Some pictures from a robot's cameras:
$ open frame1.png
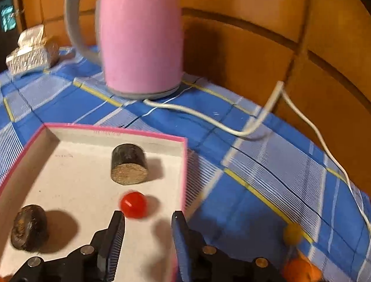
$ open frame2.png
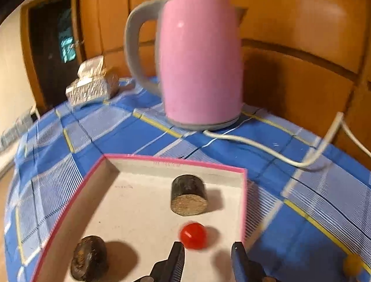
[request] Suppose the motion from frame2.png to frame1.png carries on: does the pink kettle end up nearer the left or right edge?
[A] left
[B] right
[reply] A
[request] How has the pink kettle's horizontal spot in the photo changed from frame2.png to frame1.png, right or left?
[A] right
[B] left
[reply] B
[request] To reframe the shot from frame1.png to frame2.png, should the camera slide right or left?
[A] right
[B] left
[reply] B
